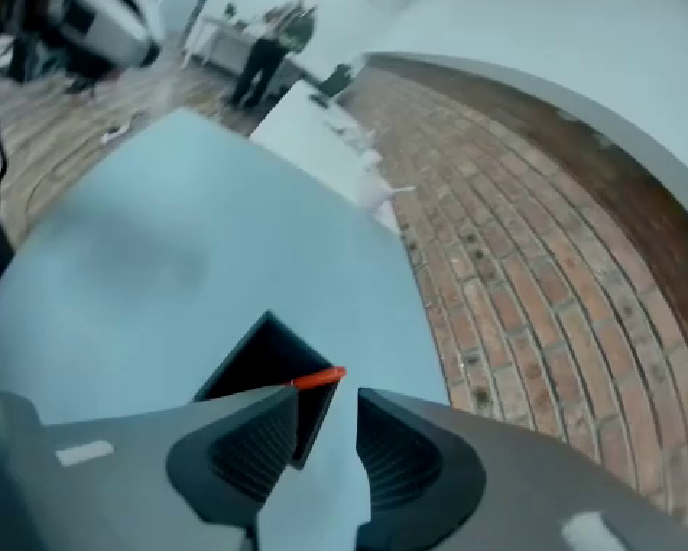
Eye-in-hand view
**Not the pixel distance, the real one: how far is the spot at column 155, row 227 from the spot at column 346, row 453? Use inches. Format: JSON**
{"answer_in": 15.4}

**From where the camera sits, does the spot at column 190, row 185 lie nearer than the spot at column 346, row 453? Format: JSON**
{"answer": false}

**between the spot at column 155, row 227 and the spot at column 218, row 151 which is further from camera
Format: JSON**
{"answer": "spot at column 218, row 151"}

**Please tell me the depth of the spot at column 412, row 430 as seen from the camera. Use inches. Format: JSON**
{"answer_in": 2.5}

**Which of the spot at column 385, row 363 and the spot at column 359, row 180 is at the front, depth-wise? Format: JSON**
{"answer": "spot at column 385, row 363"}

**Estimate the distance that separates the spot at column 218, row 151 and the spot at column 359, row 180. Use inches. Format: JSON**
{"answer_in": 21.4}

